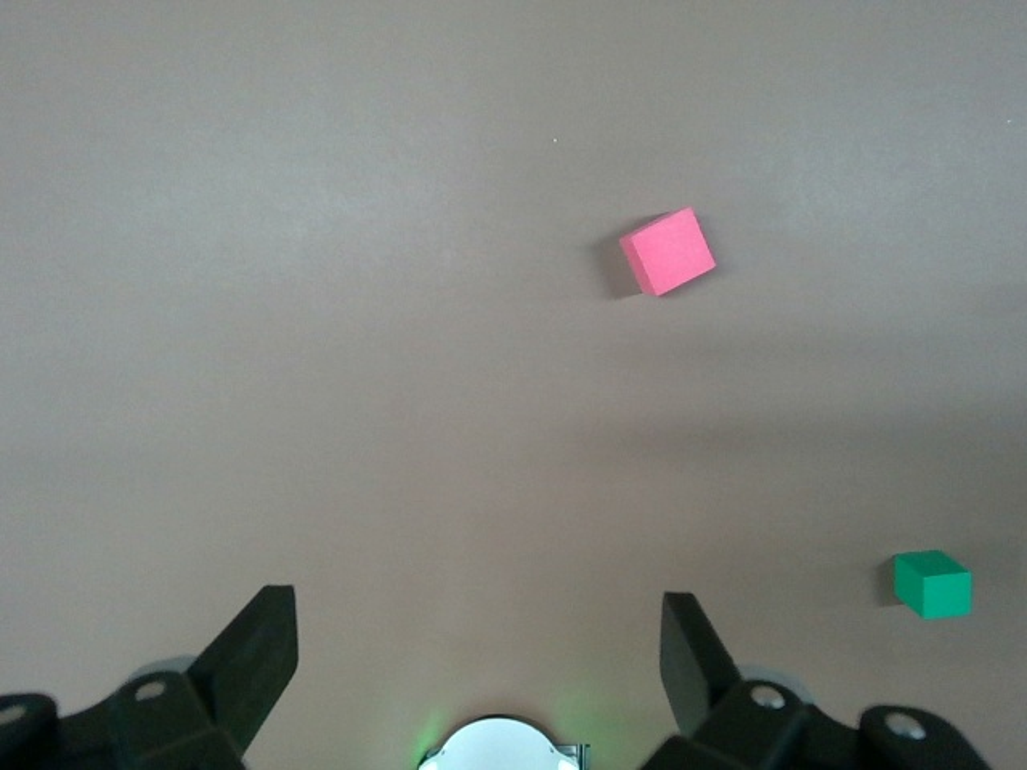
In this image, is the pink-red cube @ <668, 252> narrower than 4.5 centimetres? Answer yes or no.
no
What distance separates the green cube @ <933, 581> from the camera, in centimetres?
63.9 centimetres
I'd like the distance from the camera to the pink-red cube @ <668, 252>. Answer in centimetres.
55.9 centimetres
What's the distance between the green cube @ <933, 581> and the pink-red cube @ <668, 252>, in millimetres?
444 millimetres
